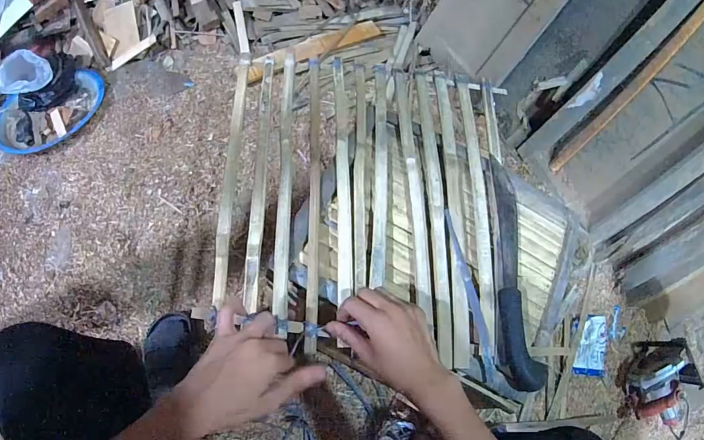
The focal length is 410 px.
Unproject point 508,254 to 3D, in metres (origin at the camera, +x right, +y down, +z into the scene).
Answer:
(0.223, 0.044, 0.545)

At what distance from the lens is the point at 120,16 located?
104.5 cm

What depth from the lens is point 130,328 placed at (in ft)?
2.436

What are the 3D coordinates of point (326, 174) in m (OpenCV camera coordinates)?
(-0.036, -0.064, 0.578)

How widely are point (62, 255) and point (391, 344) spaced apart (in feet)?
2.734

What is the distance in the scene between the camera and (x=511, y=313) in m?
0.498

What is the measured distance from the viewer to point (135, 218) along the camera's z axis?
0.873 m

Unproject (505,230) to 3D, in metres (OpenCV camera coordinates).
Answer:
(0.224, 0.011, 0.566)

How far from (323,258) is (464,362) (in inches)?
8.92

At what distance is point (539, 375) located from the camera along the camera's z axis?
1.544 feet

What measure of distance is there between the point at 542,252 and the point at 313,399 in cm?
50.9

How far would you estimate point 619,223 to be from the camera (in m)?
0.981

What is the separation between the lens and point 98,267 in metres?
0.797

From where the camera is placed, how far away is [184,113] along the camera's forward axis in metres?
1.050

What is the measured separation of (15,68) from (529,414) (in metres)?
1.613

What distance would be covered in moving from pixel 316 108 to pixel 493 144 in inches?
11.72

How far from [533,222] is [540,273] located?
0.087 meters

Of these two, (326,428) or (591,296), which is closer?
(326,428)

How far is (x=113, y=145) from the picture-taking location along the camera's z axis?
38.41 inches
